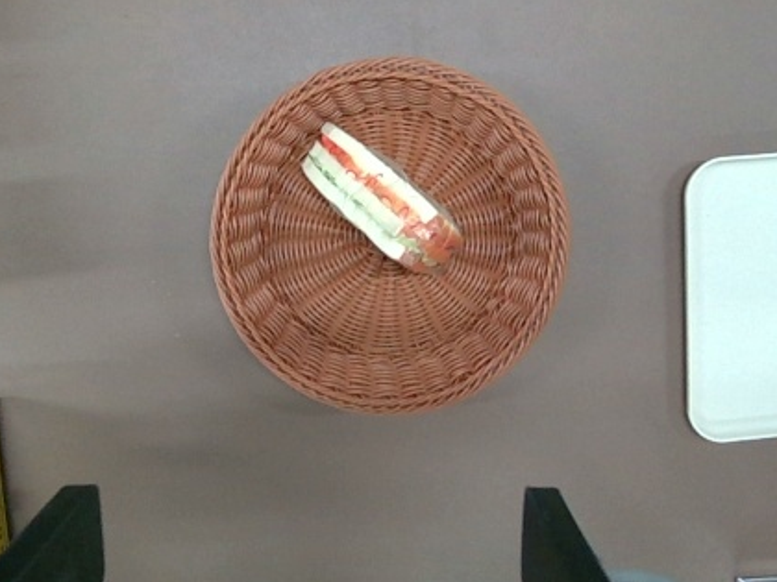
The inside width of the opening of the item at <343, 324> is 27.4 cm.
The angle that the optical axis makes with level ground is 80 deg.
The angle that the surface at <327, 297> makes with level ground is 4 deg.
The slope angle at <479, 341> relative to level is 48 deg.
